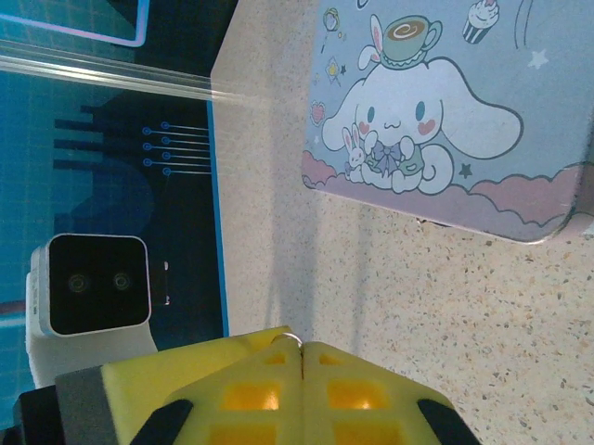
Nearer to camera: the smooth pastel tin located at x=445, y=111, or the spot at x=368, y=19?
the smooth pastel tin located at x=445, y=111

What's the camera depth reading for the spot at x=467, y=415?
22.3 centimeters

I want the depth gap: how far behind the spot at x=303, y=56 is the spot at x=122, y=226?
31.3 centimeters

What is the depth value of the spot at x=133, y=141?
77.8 centimeters

Say the depth of the spot at x=122, y=147.
76.5 centimeters

If I'm looking through this camera, how far away is the spot at x=225, y=277?
75.7 centimeters

I want to know how far the spot at x=303, y=56 is from the smooth pastel tin located at x=445, y=111.
31.2 centimeters

